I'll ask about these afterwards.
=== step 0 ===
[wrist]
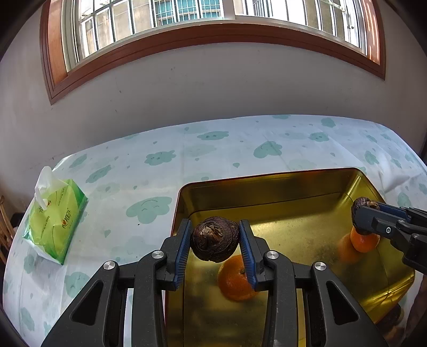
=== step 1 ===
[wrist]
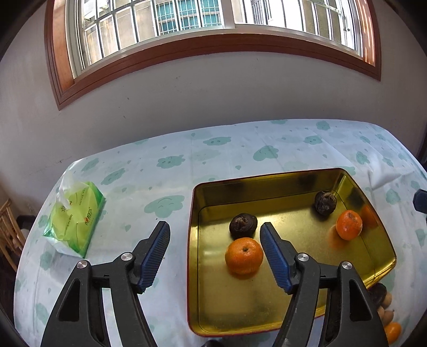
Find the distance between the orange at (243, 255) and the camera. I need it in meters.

~0.15 meters

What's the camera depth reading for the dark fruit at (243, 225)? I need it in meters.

~0.19 meters

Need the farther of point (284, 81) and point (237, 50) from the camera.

Point (284, 81)

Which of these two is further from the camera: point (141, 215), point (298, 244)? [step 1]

Point (141, 215)

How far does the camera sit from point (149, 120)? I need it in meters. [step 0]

~0.51 meters

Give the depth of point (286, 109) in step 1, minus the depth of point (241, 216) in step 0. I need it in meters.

0.35 meters

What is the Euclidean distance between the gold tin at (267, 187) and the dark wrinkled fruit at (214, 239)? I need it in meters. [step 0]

~0.10 meters

